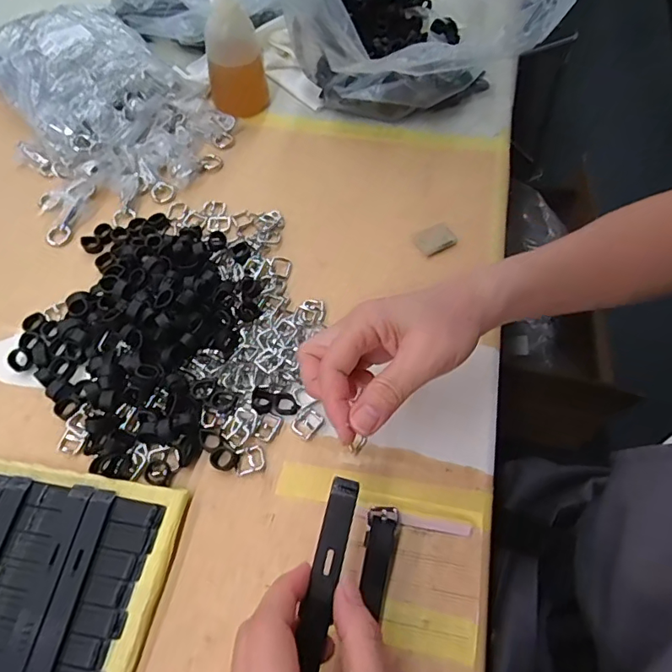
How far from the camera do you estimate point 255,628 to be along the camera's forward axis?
24.6 cm

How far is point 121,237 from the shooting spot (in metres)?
0.49

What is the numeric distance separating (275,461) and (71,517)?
0.14m

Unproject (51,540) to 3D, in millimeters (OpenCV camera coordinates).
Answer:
(-187, 133, 347)

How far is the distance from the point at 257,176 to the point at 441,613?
0.43 m

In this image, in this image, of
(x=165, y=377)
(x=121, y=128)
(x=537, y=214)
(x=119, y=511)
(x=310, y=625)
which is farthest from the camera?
(x=537, y=214)

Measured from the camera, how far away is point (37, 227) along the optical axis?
1.656ft

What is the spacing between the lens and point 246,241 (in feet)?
1.58

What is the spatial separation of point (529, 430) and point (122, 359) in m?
0.92

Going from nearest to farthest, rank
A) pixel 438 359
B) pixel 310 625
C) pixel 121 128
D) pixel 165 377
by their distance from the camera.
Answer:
pixel 310 625
pixel 438 359
pixel 165 377
pixel 121 128

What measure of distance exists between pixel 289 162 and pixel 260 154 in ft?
0.12

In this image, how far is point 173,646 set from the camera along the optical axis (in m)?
0.33

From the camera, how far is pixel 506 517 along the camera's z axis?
456mm

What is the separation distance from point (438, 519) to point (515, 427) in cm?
81.7

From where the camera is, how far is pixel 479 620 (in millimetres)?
328

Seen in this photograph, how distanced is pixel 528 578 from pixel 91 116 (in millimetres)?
599

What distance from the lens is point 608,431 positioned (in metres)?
1.03

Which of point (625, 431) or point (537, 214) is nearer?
point (625, 431)

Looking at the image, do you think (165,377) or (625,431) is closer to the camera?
(165,377)

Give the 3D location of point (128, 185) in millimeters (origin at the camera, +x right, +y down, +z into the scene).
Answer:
(-207, -152, 509)

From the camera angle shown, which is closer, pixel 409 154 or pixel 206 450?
pixel 206 450

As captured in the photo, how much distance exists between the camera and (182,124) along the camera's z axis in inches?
22.10

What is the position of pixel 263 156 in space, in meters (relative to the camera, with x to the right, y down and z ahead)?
(-0.079, -0.197, 0.553)
